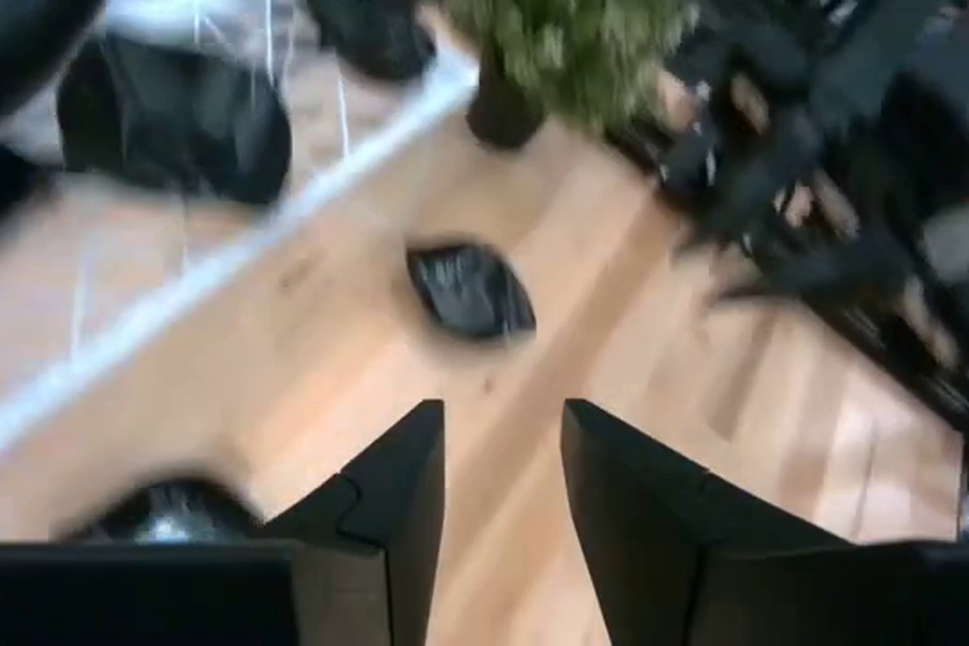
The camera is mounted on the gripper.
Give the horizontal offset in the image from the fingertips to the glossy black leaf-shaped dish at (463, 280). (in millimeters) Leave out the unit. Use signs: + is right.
-4
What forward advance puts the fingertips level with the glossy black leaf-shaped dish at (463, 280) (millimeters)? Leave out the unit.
323
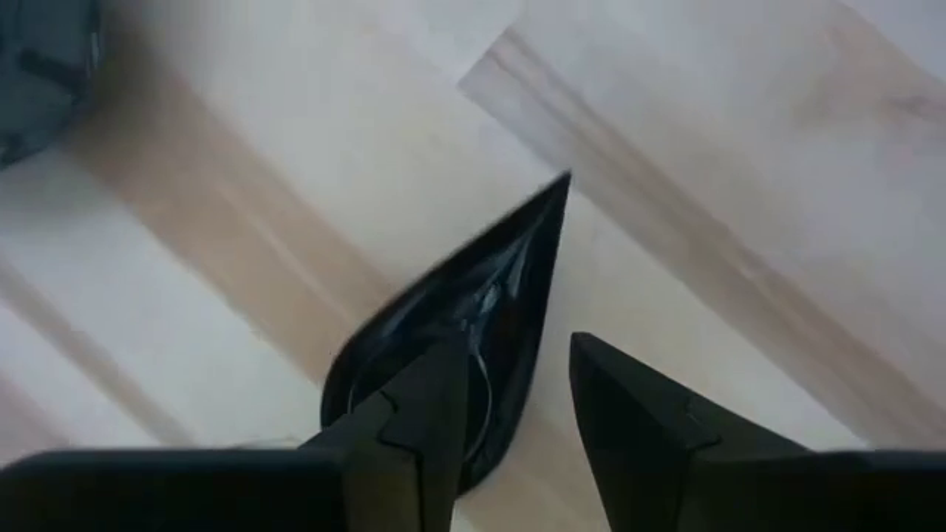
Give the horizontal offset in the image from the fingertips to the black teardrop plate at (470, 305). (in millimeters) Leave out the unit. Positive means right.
-11
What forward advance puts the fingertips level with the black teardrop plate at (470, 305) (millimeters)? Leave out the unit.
11
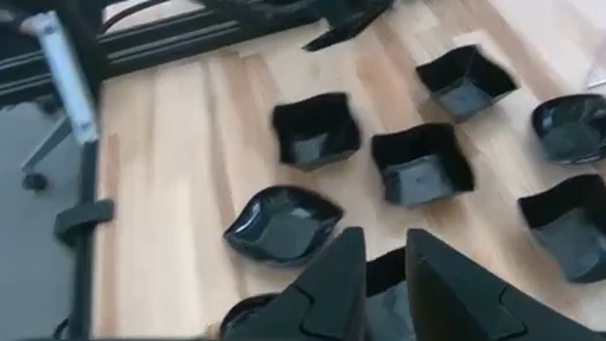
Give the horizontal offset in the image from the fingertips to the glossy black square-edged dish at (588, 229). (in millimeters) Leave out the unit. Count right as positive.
208
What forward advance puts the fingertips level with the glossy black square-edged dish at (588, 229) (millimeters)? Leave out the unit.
261
